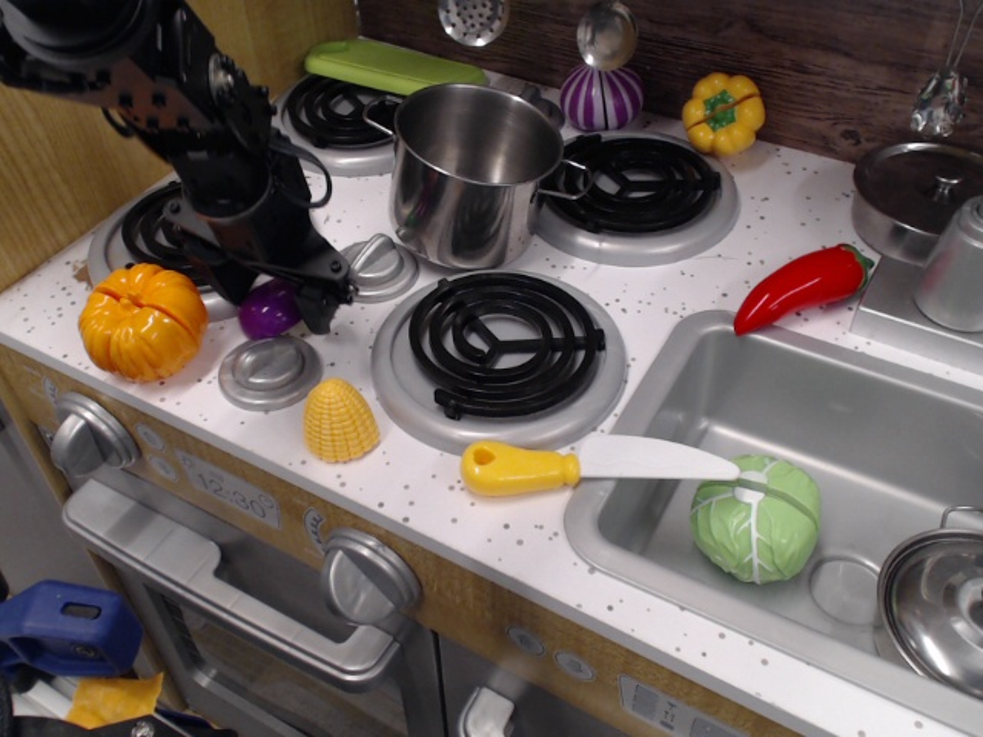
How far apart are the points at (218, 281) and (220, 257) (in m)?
0.01
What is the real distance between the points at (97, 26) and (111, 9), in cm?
0.8
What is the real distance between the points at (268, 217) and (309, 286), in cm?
4.2
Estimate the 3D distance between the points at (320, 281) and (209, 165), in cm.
8.7
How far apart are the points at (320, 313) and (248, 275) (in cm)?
7.2
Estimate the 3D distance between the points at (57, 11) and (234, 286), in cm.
25.2
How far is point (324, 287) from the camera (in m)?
0.46
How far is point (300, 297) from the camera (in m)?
0.46
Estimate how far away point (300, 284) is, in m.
0.47
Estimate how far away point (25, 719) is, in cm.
27.1
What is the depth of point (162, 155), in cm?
39.6
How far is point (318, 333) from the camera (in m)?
0.50
